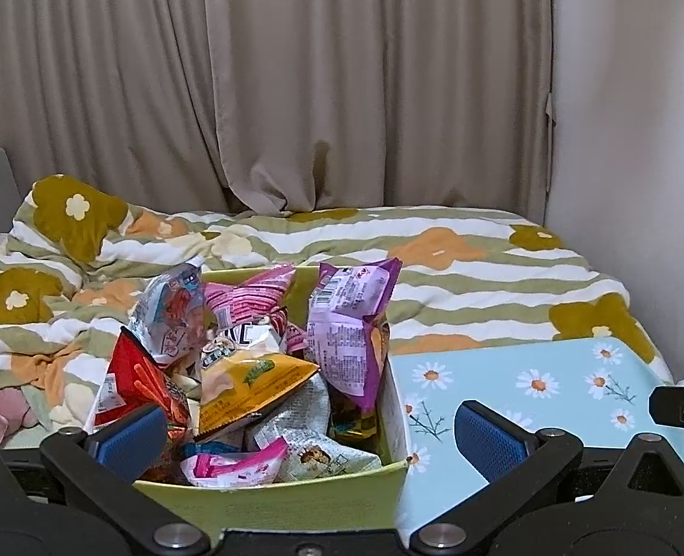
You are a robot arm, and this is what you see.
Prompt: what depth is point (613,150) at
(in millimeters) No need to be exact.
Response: 1195

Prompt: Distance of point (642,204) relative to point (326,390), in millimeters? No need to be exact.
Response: 1196

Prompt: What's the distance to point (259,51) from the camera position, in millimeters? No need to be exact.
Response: 1306

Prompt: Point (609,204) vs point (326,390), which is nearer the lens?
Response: point (326,390)

